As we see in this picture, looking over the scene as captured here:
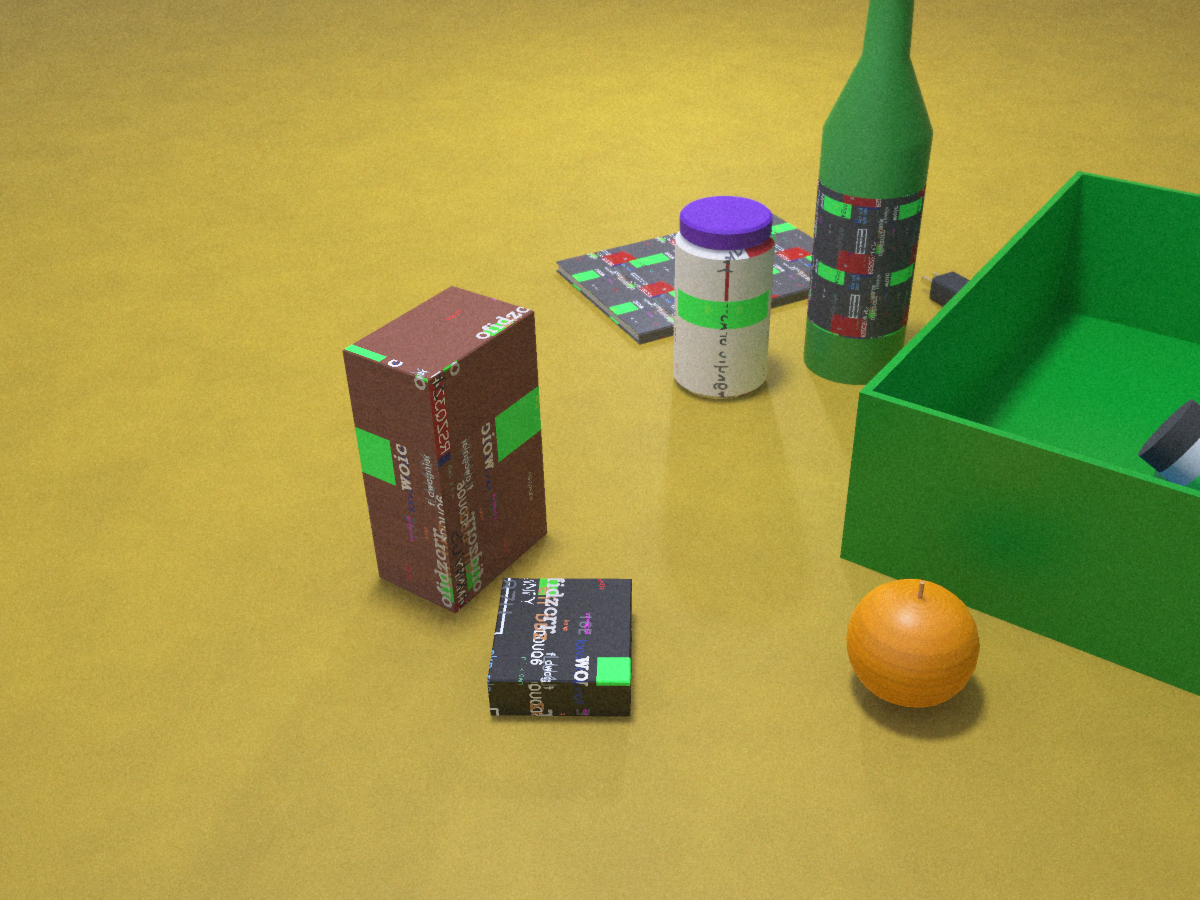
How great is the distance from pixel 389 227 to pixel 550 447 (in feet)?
1.409

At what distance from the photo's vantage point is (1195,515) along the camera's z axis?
1.938ft

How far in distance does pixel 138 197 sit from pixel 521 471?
0.748 m

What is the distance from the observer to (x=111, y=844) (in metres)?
0.574

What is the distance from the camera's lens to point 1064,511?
633 mm

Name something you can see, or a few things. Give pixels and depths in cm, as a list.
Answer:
- jar (723,296): 84.3 cm

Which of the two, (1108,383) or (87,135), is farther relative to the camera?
(87,135)

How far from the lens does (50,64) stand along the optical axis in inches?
65.80

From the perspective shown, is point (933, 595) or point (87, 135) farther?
point (87, 135)

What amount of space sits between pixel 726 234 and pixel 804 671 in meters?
0.315

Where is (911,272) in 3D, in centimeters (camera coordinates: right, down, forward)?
(22.8, -13.0, 87.6)

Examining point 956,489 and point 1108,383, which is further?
point 1108,383

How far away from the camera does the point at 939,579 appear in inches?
27.68

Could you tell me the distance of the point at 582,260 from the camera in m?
1.081

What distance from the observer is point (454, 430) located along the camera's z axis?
0.647 meters

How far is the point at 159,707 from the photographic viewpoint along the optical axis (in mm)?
648

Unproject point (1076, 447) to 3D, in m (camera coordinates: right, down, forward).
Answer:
(0.331, -0.002, 0.829)

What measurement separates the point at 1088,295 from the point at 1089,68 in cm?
72.3
